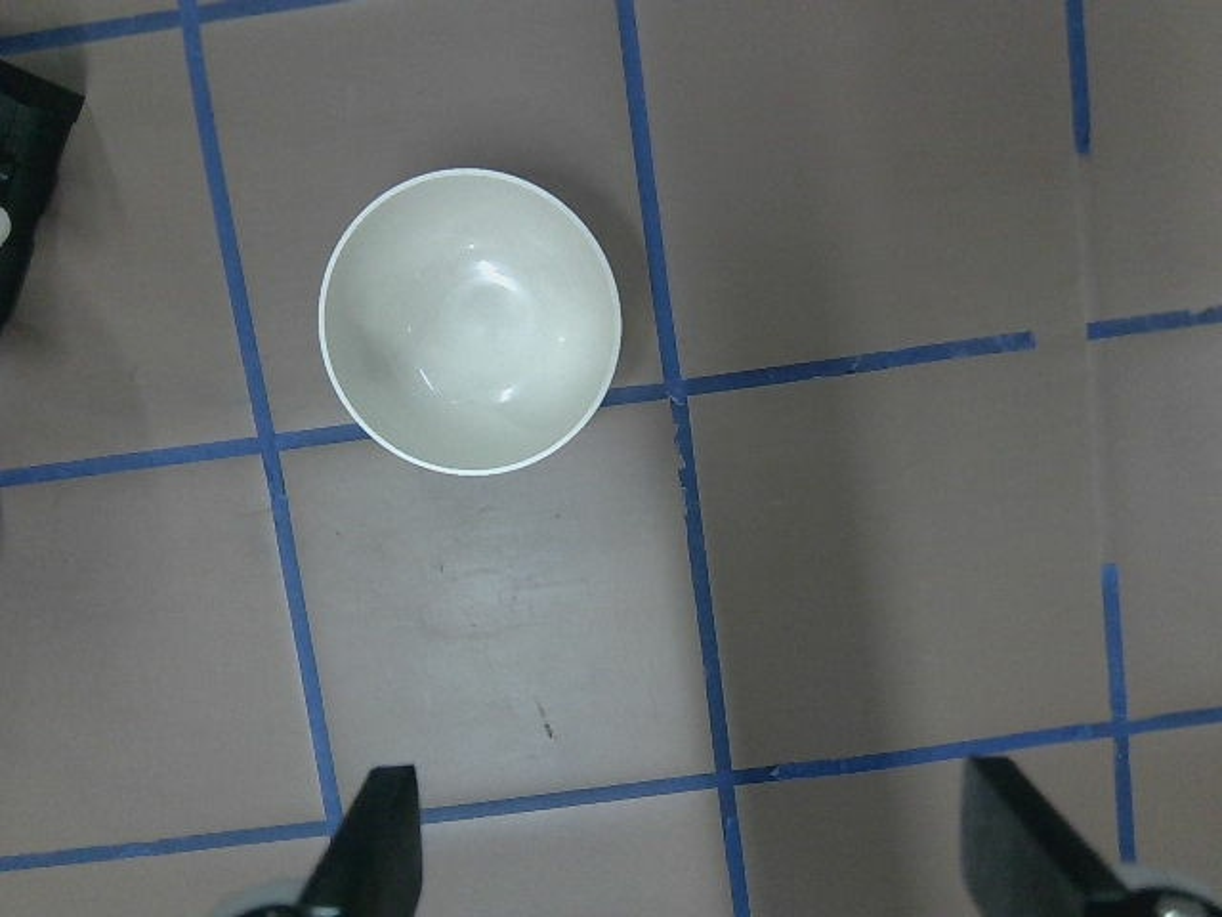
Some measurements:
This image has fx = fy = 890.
Tell me if the bowl at (468, 300) would slide into a 0.3 meters opening without touching the sides. Answer: yep
Find the distance between the bowl at (468, 300) and the camera. Answer: 0.508 meters
